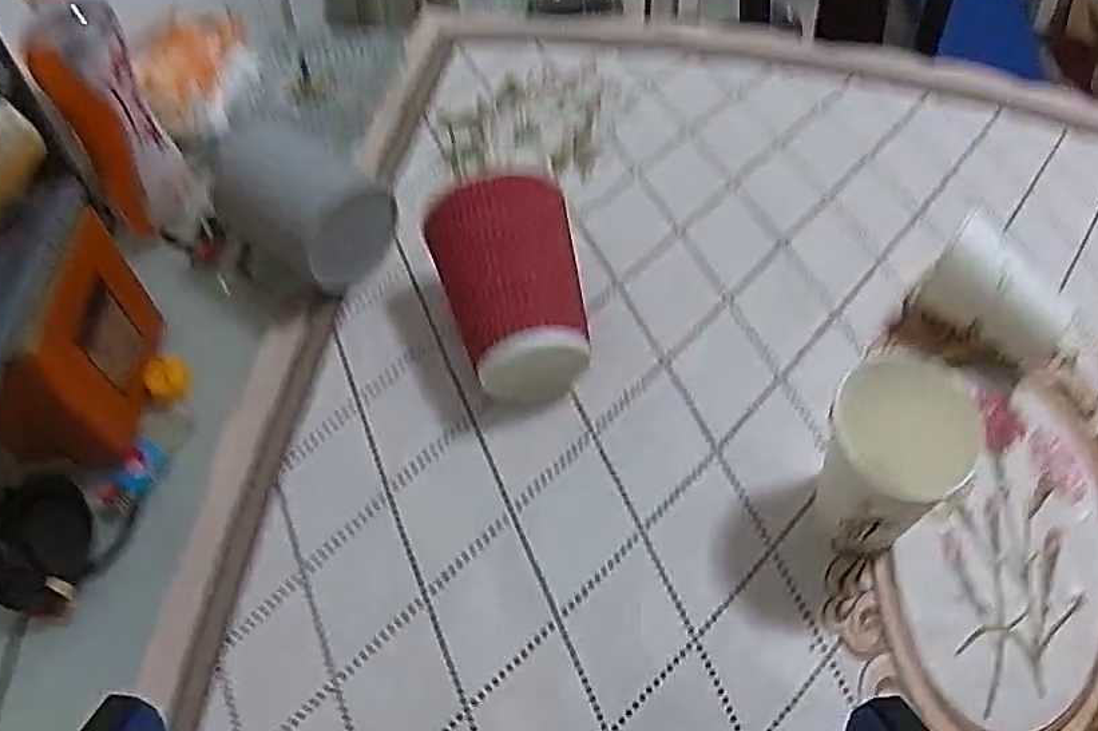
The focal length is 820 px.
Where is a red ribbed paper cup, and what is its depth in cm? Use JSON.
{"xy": [496, 233], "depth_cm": 42.7}
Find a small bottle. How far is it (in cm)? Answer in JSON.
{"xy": [74, 46], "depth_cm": 42.1}
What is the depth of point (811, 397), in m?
0.445
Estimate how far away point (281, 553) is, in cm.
43.3
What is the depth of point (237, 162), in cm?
48.1
